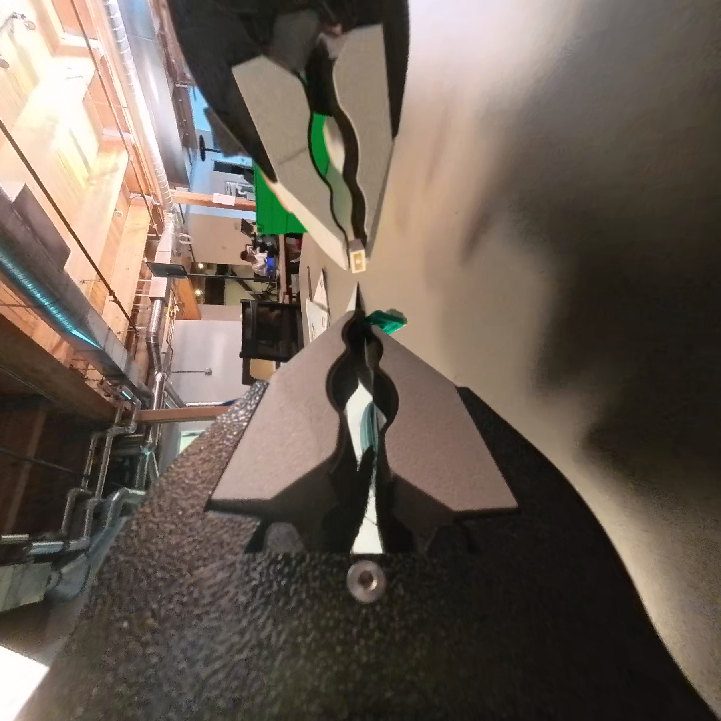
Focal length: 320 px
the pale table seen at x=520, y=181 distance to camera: 0.1 m.
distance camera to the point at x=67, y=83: 4.0 m.
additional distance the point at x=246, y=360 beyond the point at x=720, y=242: 2.7 m.
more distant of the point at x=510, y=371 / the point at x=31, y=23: The point at x=31, y=23.
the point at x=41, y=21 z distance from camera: 3.8 m.
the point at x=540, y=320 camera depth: 0.1 m.
